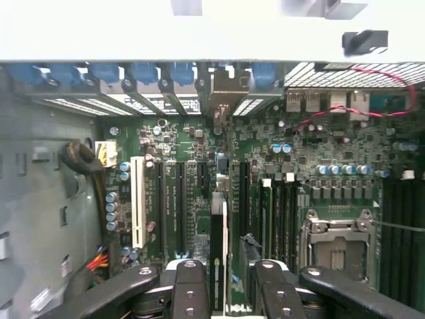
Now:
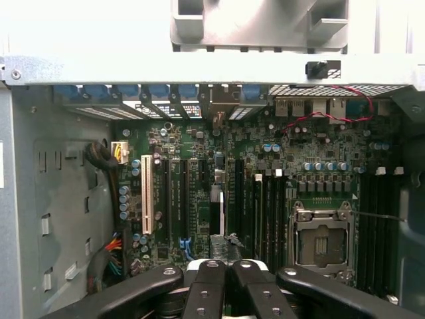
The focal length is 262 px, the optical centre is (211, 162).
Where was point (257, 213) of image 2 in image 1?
[265, 224]
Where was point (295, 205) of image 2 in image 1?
[308, 213]
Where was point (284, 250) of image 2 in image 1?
[295, 265]
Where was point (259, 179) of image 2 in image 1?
[268, 185]
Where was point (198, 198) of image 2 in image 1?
[197, 206]
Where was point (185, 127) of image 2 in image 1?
[182, 124]
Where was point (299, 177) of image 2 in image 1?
[313, 181]
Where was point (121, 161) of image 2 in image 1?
[108, 164]
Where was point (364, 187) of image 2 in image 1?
[388, 193]
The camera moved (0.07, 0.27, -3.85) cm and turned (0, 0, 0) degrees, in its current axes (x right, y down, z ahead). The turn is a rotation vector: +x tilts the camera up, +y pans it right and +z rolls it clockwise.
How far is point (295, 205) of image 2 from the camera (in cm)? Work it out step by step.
Match in image 1: (308, 213)
Lens distortion: small
Without the rotation = (308, 213) rotated by (0, 0, 0) degrees = (308, 213)
Shift in x = 308 - 295 = 13 px
Pixels from centre = 308 - 211 = 97 px
Depth = (focal length * move right - pixels from centre * move ahead) / shift = (262 * 0.07 - 97 * (-3.85)) / 13 = (18.34 - (-373.45)) / 13 = 391.79 / 13 = 30.1 cm
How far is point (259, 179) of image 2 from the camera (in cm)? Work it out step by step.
Match in image 1: (268, 185)
Lens distortion: small
Without the rotation = (268, 185) rotated by (0, 0, 0) degrees = (268, 185)
Shift in x = 268 - 259 = 9 px, too small to triangulate
Depth by eye ≈ 27.5 cm
